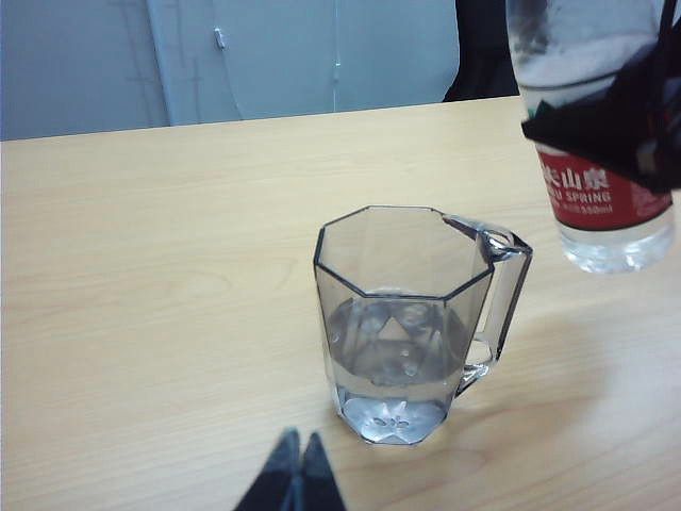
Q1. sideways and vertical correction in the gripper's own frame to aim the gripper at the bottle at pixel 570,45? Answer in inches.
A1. right: 4 inches and up: 2 inches

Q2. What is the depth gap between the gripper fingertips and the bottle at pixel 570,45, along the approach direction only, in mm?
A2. 188 millimeters

